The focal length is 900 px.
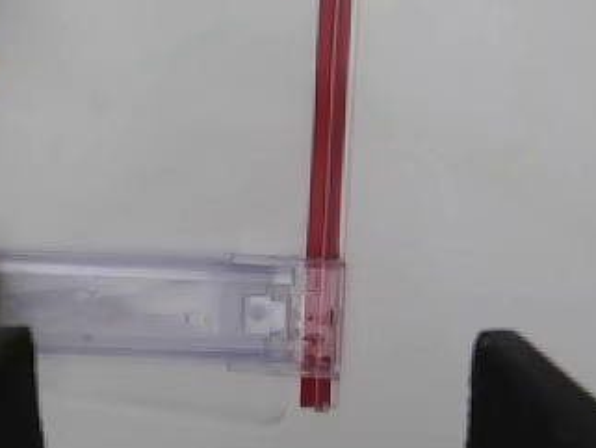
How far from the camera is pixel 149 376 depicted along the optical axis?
301 mm

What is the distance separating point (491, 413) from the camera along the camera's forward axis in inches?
4.37

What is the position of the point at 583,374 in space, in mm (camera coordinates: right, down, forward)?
(93, 48, 307)

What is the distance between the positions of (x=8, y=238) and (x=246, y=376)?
3.50 inches

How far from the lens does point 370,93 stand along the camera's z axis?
0.919 ft

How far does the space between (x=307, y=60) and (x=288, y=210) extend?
48 millimetres

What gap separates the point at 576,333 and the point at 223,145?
129mm

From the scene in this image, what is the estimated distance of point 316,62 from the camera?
10.91 inches

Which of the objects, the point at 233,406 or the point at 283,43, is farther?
the point at 233,406

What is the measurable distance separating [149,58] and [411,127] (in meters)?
0.084

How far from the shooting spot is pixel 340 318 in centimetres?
29.8

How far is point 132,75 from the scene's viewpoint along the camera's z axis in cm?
27.6

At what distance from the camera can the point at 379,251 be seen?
29.3 centimetres

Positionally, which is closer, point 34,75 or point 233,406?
point 34,75

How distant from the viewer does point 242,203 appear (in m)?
0.287

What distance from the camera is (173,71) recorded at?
0.905 feet

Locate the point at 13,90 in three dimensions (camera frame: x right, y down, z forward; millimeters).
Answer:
(-88, -41, 275)

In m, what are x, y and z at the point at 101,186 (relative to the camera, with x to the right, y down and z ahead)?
(-0.062, -0.012, 0.284)

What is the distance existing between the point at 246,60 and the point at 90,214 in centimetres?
7.0
